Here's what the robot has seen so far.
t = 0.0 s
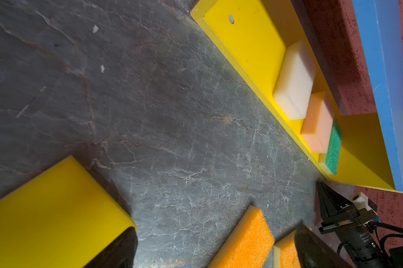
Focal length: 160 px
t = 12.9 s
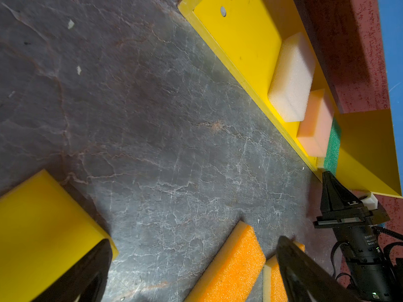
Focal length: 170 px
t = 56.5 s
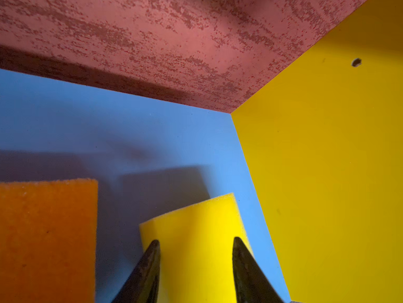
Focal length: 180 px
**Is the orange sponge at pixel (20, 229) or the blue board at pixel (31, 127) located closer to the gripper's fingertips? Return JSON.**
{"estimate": "orange sponge"}

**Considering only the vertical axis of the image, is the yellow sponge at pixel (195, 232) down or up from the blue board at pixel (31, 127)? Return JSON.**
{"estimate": "down"}

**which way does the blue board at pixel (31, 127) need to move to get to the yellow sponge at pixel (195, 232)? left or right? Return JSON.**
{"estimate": "right"}

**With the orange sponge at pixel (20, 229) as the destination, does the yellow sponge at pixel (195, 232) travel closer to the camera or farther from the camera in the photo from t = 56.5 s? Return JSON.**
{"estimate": "closer"}

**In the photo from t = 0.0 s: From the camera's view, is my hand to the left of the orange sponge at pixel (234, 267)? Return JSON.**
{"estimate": true}

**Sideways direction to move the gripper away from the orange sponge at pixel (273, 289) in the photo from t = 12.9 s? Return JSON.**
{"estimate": "left"}

